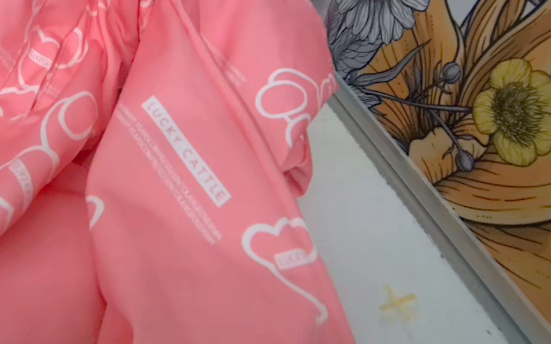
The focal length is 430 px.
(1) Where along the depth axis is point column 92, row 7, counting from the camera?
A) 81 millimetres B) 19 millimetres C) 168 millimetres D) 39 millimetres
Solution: C)
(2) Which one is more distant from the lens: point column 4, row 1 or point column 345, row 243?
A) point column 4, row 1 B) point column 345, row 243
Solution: B)
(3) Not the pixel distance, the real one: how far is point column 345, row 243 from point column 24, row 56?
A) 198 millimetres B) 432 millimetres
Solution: A)
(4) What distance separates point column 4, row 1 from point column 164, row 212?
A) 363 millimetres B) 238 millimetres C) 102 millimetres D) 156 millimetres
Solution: C)
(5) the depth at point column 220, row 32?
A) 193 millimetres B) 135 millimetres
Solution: A)
